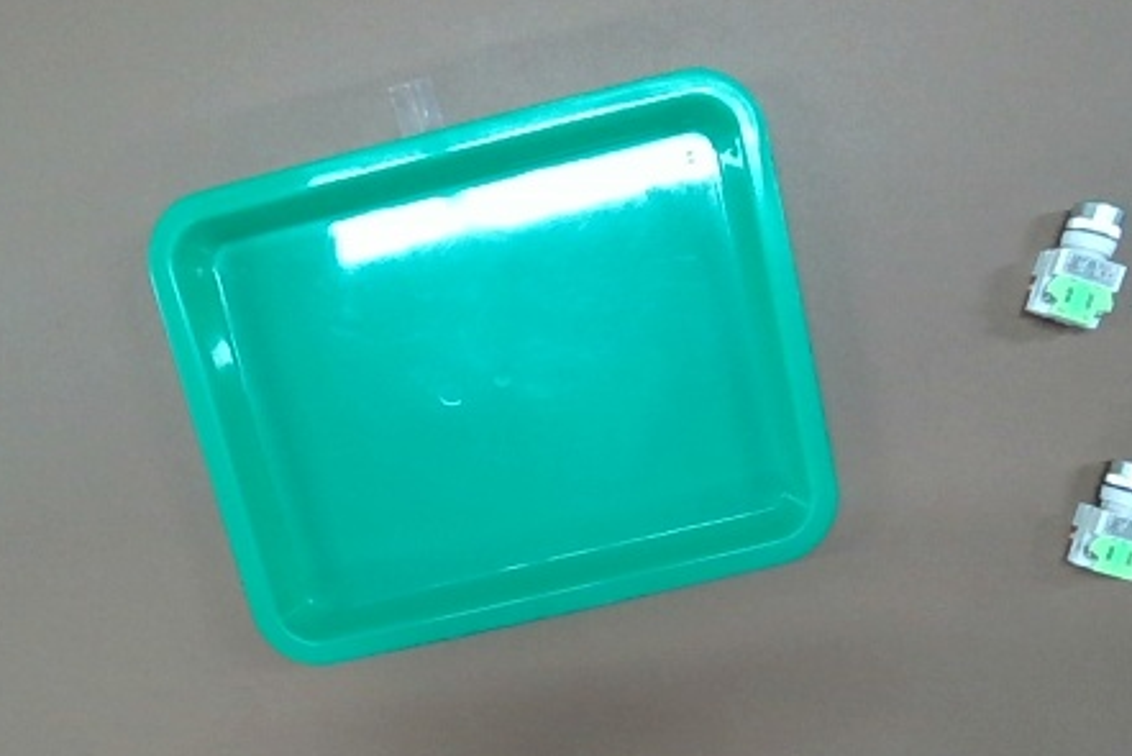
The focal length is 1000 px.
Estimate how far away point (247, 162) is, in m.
0.536
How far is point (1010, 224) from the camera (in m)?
0.543
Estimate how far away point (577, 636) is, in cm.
58.2
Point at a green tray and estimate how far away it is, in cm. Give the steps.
Position in the image: (495, 357)
Edge pixels: (202, 444), (798, 301)
Span in pixels = sqrt((798 - 202)^2 + (444 - 301)^2) = 613 px
Actual span ≈ 32.5 cm
Distance = focal length * actual span / span in pixels = 1000 * 32.5 / 613 = 53.0 cm
